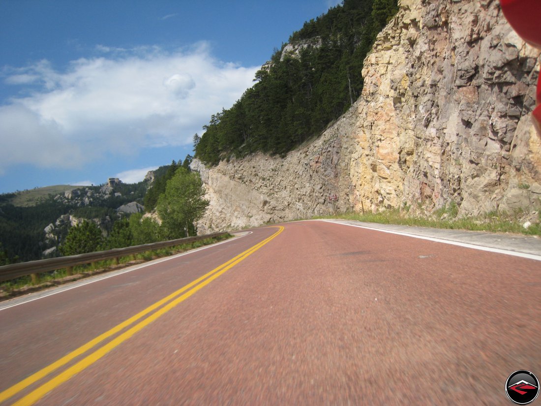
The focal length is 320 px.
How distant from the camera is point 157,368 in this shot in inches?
109

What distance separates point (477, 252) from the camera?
599cm

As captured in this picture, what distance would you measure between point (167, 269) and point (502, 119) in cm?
1405

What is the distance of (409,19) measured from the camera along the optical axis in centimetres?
2541

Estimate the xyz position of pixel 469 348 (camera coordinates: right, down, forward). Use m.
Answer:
(1.44, 1.05, 2.35)

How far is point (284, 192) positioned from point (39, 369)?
57.6 meters

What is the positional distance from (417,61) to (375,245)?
2070 centimetres

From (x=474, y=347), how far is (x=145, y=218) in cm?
8277

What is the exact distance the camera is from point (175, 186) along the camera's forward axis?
48156mm

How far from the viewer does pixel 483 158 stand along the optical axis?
14359 millimetres

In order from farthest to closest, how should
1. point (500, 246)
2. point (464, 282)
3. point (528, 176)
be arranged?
1. point (528, 176)
2. point (500, 246)
3. point (464, 282)

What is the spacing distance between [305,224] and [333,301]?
28151 millimetres

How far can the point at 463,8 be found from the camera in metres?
17.2

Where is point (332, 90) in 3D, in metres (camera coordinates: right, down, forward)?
(10.71, -19.31, 55.88)

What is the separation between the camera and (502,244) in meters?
6.54

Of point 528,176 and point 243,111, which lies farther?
point 243,111

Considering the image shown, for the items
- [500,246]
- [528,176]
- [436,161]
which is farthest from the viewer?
[436,161]

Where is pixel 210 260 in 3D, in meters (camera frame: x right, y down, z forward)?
(-2.06, 1.96, 11.17)

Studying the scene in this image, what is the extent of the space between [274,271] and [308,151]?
51.5m

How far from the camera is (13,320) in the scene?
5.60m

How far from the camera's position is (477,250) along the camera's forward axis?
243 inches

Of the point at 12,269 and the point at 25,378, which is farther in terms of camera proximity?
the point at 12,269

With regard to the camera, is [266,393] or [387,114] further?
[387,114]
